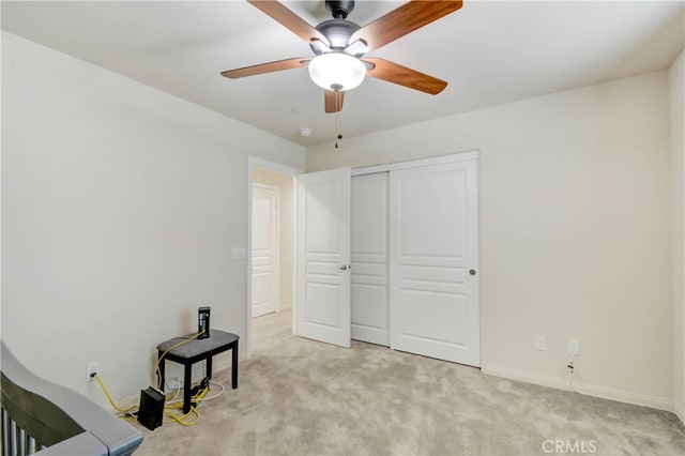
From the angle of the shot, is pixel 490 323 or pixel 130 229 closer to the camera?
pixel 130 229

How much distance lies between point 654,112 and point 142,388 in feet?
14.5

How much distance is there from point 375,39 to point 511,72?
1.41 metres

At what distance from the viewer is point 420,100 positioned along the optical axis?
2.86 meters

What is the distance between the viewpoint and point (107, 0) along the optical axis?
65.0 inches

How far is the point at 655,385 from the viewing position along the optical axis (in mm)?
2367

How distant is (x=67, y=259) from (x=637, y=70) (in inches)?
166

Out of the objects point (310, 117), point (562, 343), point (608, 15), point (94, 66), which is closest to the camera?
point (608, 15)

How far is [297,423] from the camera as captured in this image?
85.7 inches

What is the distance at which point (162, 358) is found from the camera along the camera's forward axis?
2475 mm

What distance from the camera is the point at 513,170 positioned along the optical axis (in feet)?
9.59

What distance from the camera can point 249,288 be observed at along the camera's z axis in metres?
3.40

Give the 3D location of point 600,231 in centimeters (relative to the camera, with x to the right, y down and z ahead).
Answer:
(206, 3, 256)

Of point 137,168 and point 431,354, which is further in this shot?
point 431,354

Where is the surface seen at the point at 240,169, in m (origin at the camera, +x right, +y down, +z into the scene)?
(-1.06, -0.60, 3.34)

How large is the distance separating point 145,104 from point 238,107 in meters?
0.75

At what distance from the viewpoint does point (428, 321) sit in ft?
11.1

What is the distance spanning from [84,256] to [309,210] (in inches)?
91.3

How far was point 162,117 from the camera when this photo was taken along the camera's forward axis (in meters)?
2.68

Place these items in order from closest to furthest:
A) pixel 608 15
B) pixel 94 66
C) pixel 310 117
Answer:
pixel 608 15 → pixel 94 66 → pixel 310 117

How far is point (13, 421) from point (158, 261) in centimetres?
171

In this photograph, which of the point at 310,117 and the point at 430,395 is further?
the point at 310,117

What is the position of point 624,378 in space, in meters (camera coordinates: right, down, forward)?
(2.16, 1.15, 2.46)
